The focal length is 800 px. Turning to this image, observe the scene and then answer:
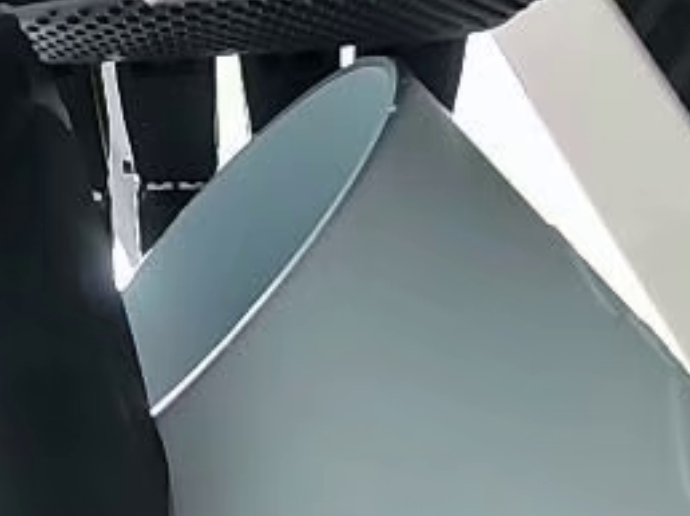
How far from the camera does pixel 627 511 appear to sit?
0.10 meters

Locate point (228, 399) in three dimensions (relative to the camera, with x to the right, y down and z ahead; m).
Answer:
(-0.011, 0.014, 0.076)

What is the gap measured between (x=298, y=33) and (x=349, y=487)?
0.07 metres

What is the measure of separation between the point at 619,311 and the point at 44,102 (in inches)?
2.76

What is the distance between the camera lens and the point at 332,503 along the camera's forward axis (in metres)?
0.08

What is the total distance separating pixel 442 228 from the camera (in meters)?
0.08

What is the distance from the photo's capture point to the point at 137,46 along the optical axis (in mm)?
110

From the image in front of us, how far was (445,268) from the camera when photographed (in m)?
0.08

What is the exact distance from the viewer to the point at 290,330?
76 millimetres

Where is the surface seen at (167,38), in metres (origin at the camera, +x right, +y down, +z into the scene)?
(-0.025, -0.030, 0.110)

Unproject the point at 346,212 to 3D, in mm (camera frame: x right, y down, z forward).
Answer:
(0, -4, 76)

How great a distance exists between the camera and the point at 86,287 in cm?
6.2

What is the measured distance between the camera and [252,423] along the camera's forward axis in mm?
77

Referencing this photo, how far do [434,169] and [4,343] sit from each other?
0.149 feet

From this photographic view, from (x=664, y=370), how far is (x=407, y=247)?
1.64 inches

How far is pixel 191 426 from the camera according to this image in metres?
0.08
